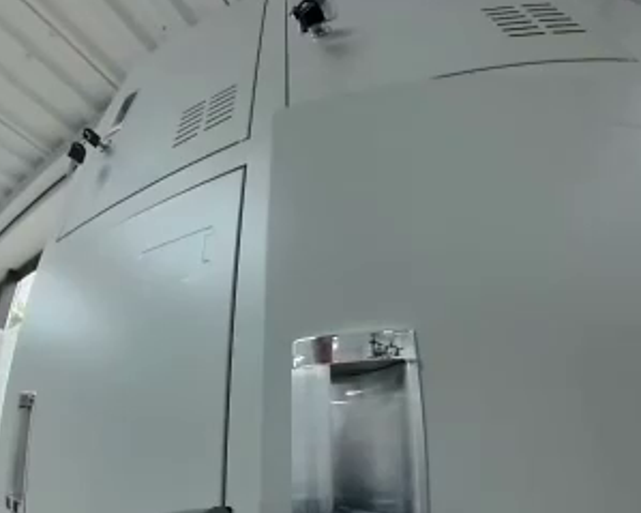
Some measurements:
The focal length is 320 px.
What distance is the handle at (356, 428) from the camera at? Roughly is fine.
11 centimetres.
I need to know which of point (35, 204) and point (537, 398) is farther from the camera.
Point (35, 204) is farther.
